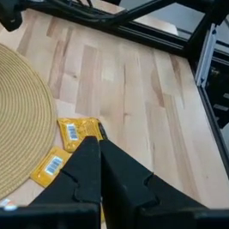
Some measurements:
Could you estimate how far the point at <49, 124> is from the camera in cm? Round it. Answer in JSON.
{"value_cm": 42}
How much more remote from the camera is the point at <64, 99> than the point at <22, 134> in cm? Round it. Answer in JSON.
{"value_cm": 8}
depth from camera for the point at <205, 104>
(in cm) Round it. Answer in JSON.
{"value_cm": 63}
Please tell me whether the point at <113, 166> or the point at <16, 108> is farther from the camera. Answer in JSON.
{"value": "point at <16, 108>"}
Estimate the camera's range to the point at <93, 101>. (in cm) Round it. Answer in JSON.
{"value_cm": 50}
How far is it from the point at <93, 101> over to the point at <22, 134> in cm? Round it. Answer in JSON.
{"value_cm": 15}
